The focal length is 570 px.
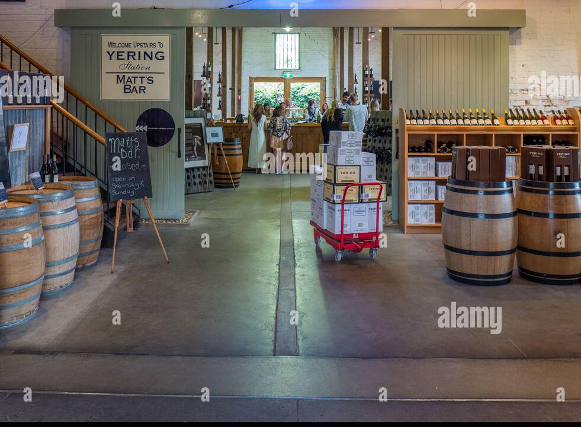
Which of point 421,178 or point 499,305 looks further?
point 421,178

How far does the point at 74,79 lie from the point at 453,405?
6.99 m

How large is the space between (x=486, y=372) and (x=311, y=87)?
15797 millimetres

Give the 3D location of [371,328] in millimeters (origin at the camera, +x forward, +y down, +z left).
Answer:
(4092, 815, -570)

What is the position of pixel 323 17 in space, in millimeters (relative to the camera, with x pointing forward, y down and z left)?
(7991, -2763, -459)

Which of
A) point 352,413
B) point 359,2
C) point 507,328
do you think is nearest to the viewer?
point 352,413

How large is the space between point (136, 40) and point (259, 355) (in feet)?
19.2

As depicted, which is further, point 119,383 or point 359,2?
point 359,2

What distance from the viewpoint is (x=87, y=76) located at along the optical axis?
803 centimetres

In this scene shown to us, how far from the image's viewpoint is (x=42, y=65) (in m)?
8.12

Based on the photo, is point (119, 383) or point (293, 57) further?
point (293, 57)

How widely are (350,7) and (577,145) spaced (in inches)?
142

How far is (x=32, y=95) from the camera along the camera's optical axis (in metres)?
5.94

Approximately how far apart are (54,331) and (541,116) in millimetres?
6528

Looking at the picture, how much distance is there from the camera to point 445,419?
9.26ft

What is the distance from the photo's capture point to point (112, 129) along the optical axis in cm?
811

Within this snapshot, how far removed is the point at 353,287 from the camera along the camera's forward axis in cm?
511

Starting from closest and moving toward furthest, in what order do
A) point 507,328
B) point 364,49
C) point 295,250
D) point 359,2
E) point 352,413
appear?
point 352,413 < point 507,328 < point 295,250 < point 359,2 < point 364,49

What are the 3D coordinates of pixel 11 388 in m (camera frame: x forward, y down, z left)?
(3.13, 0.94, 1.49)

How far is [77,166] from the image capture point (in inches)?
319

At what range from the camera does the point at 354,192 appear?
592 centimetres

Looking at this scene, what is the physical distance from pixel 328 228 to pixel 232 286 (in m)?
1.44

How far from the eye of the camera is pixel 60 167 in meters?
7.62
